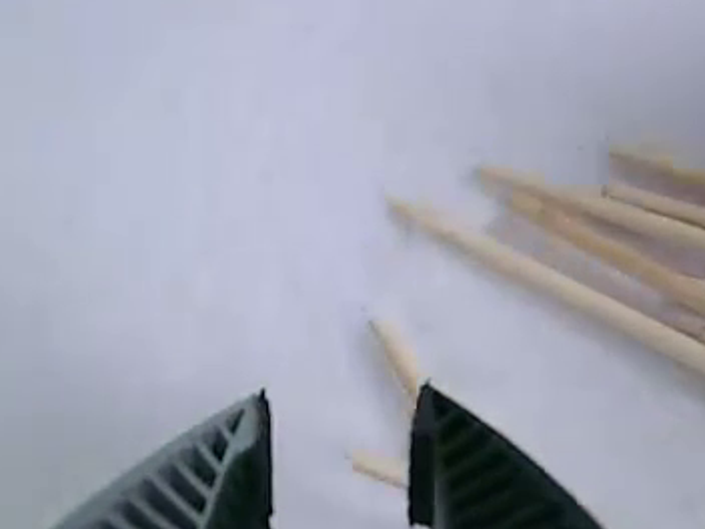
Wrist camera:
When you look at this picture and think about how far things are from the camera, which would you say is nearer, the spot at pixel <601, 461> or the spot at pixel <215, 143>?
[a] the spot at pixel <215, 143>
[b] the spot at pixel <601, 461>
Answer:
b
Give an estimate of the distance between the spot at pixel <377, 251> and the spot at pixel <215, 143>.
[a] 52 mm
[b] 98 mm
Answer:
a
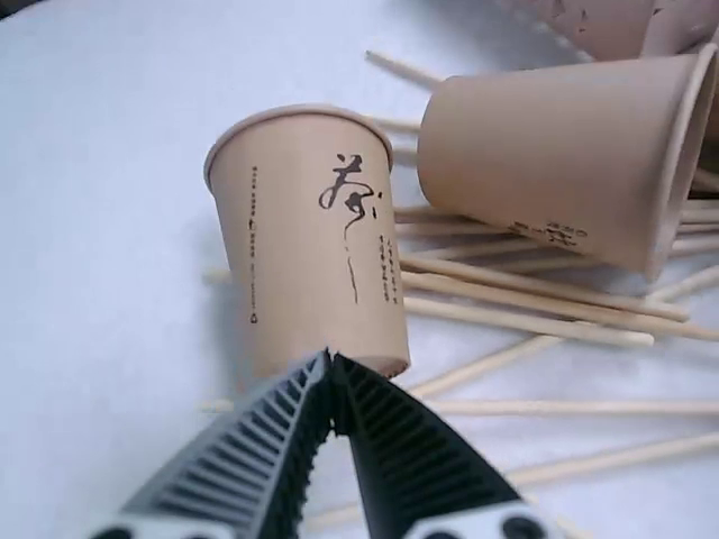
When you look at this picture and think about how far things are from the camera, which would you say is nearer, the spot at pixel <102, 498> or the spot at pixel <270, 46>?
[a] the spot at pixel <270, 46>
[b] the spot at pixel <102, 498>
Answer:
b
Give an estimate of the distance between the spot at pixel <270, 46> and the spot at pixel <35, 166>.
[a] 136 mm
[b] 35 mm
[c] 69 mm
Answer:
a
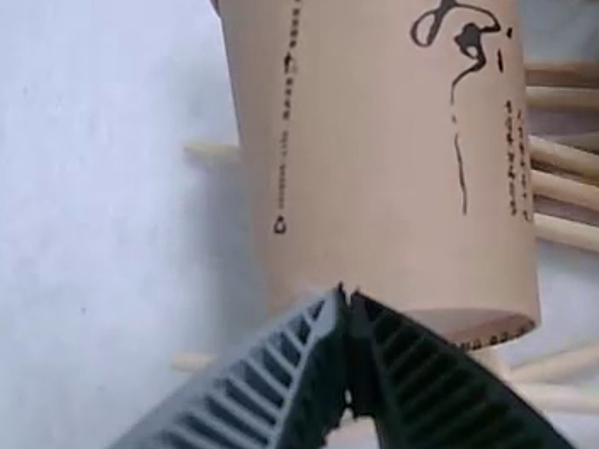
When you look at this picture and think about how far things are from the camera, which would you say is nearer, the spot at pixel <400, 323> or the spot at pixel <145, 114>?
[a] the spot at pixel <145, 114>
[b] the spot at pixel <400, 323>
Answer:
b
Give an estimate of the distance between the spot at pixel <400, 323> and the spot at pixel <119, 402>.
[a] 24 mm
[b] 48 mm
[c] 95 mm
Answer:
c
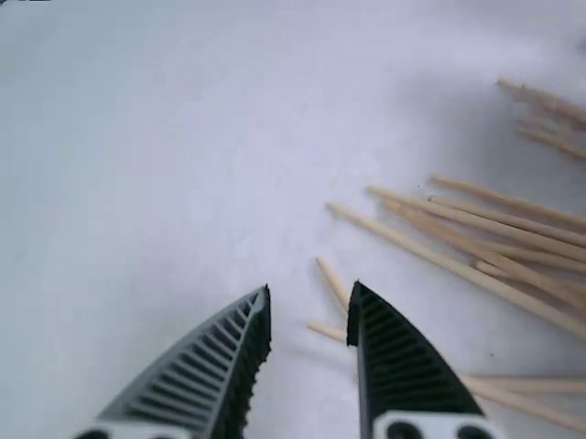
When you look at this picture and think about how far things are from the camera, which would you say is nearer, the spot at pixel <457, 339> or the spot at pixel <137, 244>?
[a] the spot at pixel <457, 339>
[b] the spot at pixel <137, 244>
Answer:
a
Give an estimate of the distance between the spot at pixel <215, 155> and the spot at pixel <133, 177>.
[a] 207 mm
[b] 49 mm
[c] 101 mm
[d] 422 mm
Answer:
b
